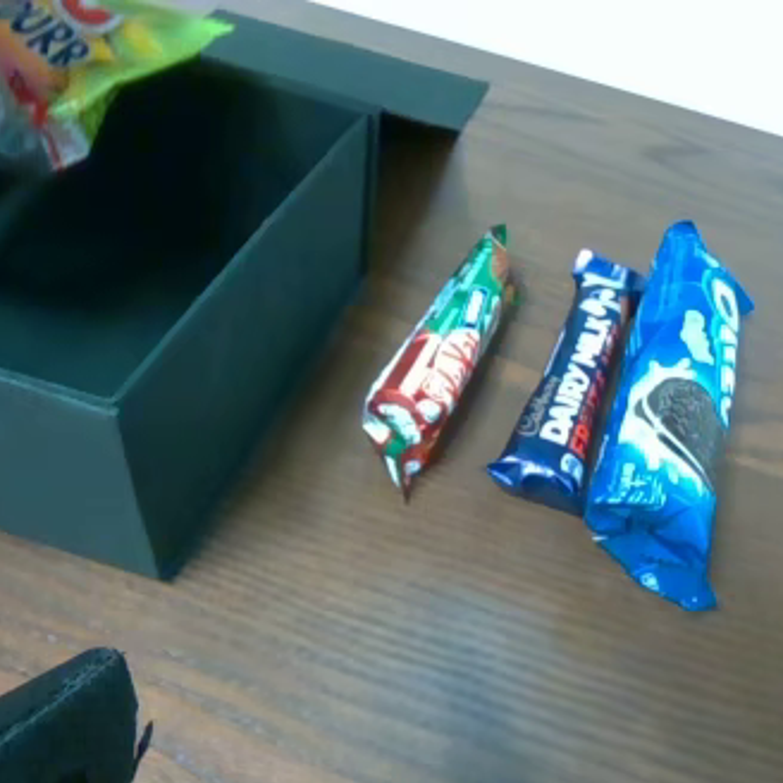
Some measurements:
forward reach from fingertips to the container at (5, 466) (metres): 0.12
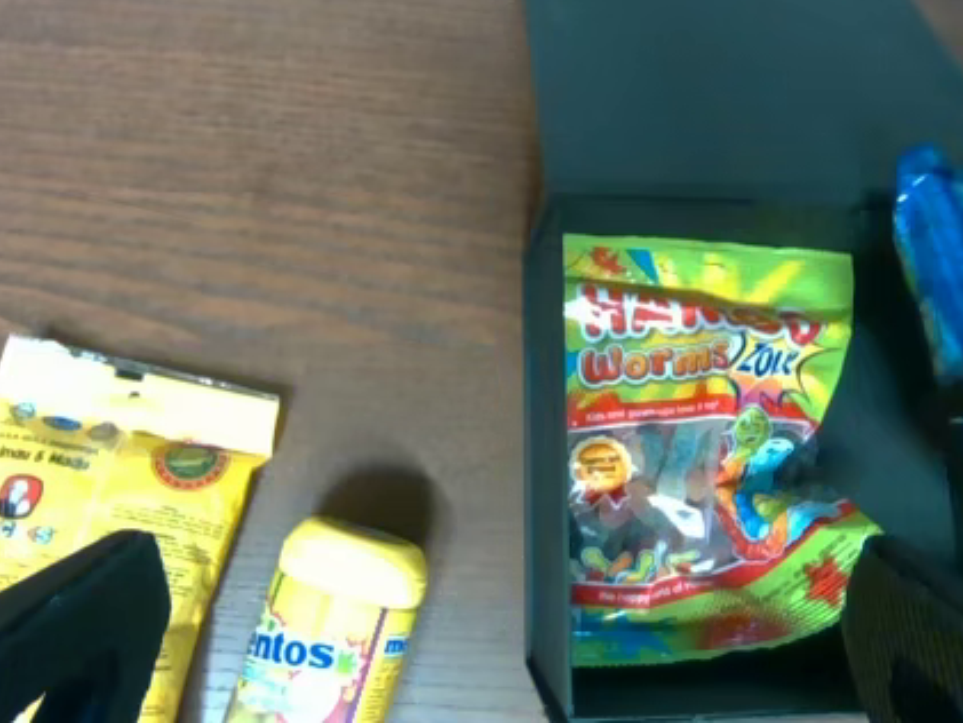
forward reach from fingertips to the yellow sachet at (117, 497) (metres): 0.15
